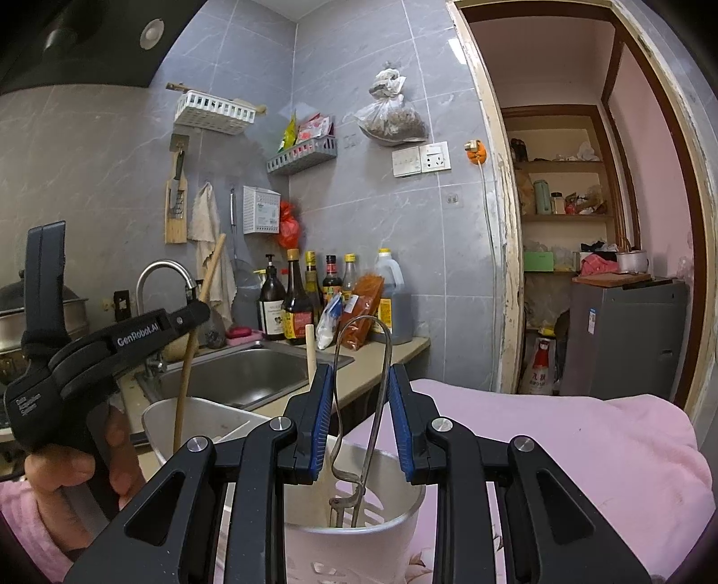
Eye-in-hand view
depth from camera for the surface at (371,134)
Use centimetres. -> From the viewpoint of this photo, the surface at (371,134) is 68.4 centimetres away.
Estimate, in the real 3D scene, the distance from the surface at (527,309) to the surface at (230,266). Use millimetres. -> The straight-line distance between the surface at (527,309) and the surface at (230,266) is 1828 millimetres.
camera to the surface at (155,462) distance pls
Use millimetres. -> From where the picture was taken, the surface at (155,462) is about 224 millimetres away.
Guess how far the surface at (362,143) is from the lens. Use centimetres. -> Seen from the camera, the surface at (362,143) lies at a depth of 78.6 centimetres.
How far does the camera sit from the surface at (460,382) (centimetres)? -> In this image, the depth of the surface at (460,382) is roughly 71.1 centimetres.
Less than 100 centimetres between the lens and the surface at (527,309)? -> Nope.
